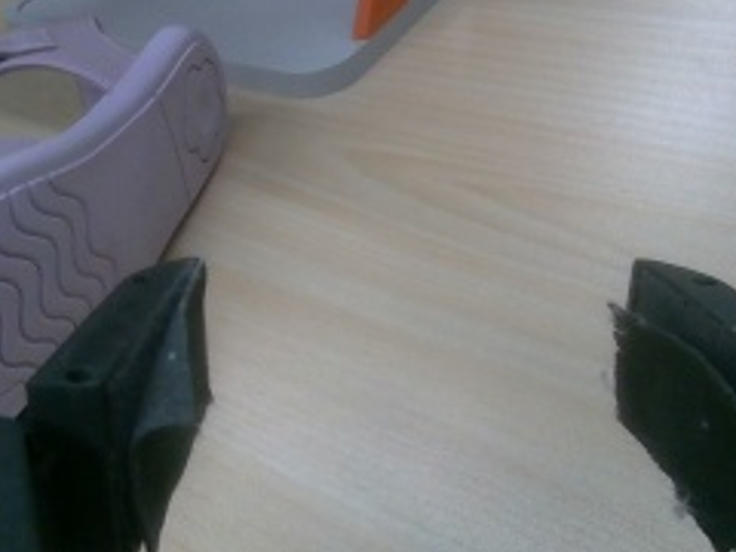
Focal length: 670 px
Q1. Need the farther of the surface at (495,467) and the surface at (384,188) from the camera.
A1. the surface at (384,188)

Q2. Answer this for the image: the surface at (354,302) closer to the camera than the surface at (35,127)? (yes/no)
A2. yes

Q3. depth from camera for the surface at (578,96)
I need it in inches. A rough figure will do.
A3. approximately 10 inches

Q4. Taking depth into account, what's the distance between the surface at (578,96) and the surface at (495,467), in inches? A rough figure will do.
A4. approximately 6 inches

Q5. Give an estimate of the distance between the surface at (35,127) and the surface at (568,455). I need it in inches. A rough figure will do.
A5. approximately 10 inches

